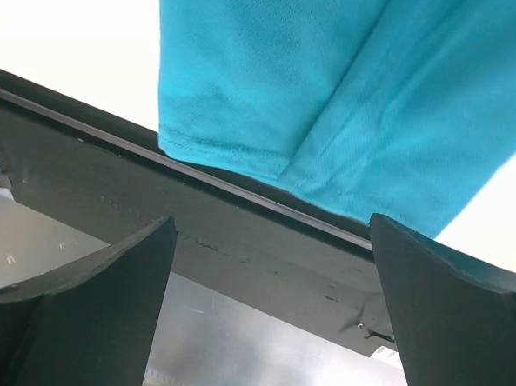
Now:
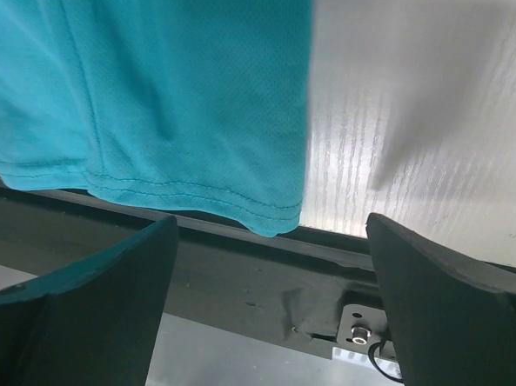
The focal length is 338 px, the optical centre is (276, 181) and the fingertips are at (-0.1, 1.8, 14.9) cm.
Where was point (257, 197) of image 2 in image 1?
[416, 220]
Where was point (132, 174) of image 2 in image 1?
[327, 178]
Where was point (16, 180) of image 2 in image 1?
[181, 150]
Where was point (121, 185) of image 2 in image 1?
[315, 184]
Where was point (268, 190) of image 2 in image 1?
[428, 217]
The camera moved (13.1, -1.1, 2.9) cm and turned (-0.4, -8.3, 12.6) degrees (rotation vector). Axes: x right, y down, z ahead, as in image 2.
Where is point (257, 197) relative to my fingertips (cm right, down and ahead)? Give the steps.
Match in image 1: (416, 220)
Lens distortion: small
Without the rotation = (416, 220) rotated by (0.4, 8.3, -12.6) degrees = (482, 181)
Shift in x = 482 − 257 = 225 px
Pixels from centre = 482 − 276 = 206 px
Depth = (focal length × move right − pixels from centre × move ahead) ÷ shift = (338 × 13.1 − 206 × 2.9) ÷ 225 = (4427.8 − 597.4) ÷ 225 = 3830.4 ÷ 225 = 17.0 cm
Right of the camera = (x − centre x) × depth ÷ focal length = (257 − 276) × 17.0 ÷ 338 = -1.0 cm
Down from the camera = (y − centre y) × depth ÷ focal length = (197 − 181) × 17.0 ÷ 338 = 0.8 cm
Offset = (right, down, depth) − fingertips = (-1.0, 0.8, 17.0) − (-0.1, 1.8, 14.9) = (-0.9, -1.0, 2.1) cm
If I closed now, would that point be between the fingertips? no
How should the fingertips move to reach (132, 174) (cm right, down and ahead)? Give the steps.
Match in image 1: (327, 178)
Lens distortion: small
Without the rotation = (327, 178) rotated by (0.4, 8.3, -12.6) degrees = (376, 159)
Shift in x = 376 − 132 = 244 px
Pixels from centre = 376 − 276 = 100 px
Depth = (focal length × move right − pixels from centre × move ahead) ÷ shift = (338 × 13.1 − 100 × 2.9) ÷ 244 = (4427.8 − 290) ÷ 244 = 4137.8 ÷ 244 = 17.0 cm
Right of the camera = (x − centre x) × depth ÷ focal length = (132 − 276) × 17.0 ÷ 338 = -7.2 cm
Down from the camera = (y − centre y) × depth ÷ focal length = (174 − 181) × 17.0 ÷ 338 = -0.4 cm
Offset = (right, down, depth) − fingertips = (-7.2, -0.4, 17.0) − (-0.1, 1.8, 14.9) = (-7.1, -2.2, 2.1) cm
If I closed now, would that point be between the fingertips? no
